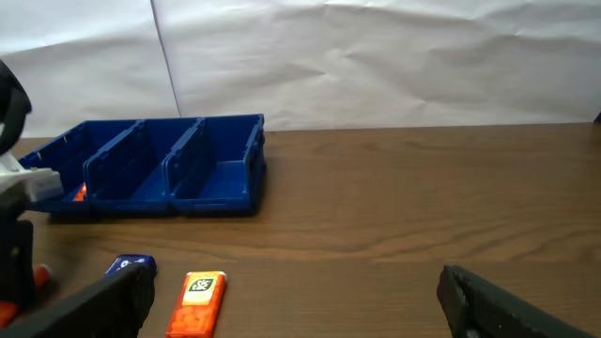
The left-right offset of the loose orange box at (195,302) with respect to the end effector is 9.4 cm left.
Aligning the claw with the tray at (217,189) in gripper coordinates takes 12.0 cm left and 15.2 cm down.
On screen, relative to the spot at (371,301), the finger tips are higher.
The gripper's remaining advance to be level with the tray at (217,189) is 29.3 cm.
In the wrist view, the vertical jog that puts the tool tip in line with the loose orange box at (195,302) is 15.7 cm down.
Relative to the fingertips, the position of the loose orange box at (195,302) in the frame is lower.
